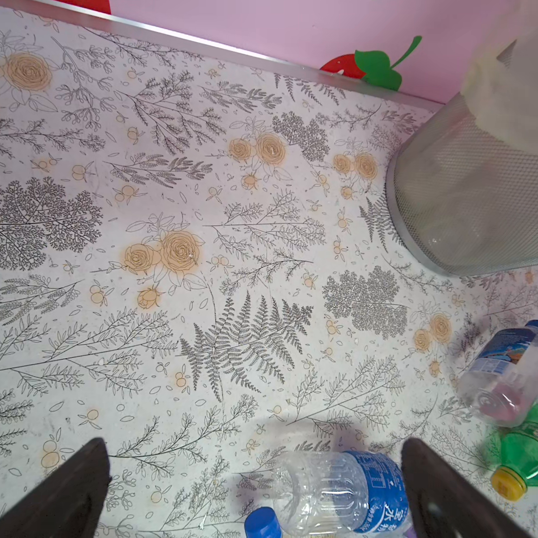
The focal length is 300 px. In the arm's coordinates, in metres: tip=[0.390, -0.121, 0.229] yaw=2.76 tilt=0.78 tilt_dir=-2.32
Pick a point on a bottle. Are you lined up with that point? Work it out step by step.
Bottle: pixel (501, 383)
Spot straight below the gripper: (185, 390)
Offset right in the image ≈ 0.377 m
Offset up in the image ≈ -0.003 m
Image right, in the arm's axes = (cos(yaw), sin(yaw)) = (cos(2.76), sin(2.76)) = (-0.928, 0.372)
Image up, in the arm's axes = (-sin(yaw), cos(yaw)) = (-0.372, -0.928)
Move = offset right × image right + offset up × image up = 0.377 × (-0.928, 0.372) + (-0.003) × (-0.372, -0.928) = (-0.349, 0.143) m
Goal = tip + move = (0.390, -0.121) + (-0.349, 0.143) = (0.041, 0.022) m
Length of the move = √((-0.349)² + 0.143²) = 0.377 m
Lined up (within 0.02 m)? 0.377 ≥ 0.02, so no
